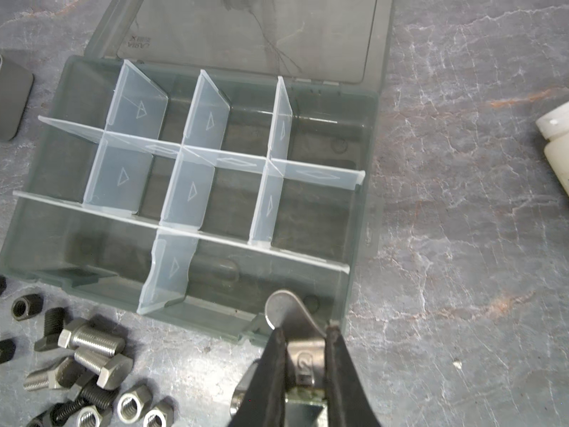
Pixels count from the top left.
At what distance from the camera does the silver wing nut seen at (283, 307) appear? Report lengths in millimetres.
Around 99 millimeters.
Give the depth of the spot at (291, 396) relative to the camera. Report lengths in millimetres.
Around 80 millimeters.
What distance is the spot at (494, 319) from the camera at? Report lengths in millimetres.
Around 186 millimeters.
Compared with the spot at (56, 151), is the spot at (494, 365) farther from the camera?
Nope.
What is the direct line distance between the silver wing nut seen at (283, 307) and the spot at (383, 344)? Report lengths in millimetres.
Around 149 millimeters.
